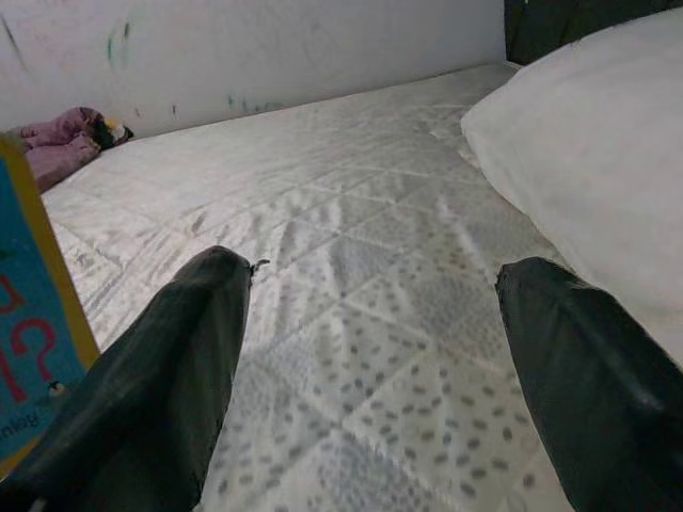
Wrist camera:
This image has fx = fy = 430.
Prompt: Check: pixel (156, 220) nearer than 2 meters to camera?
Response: Yes

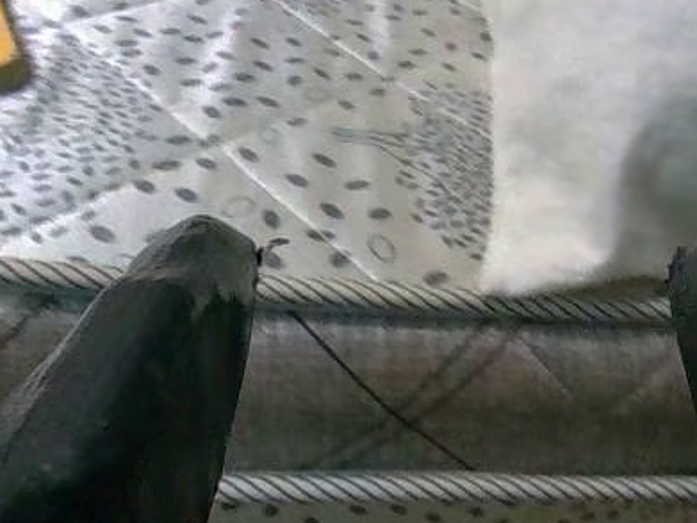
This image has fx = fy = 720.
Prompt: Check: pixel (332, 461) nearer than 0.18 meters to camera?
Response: No

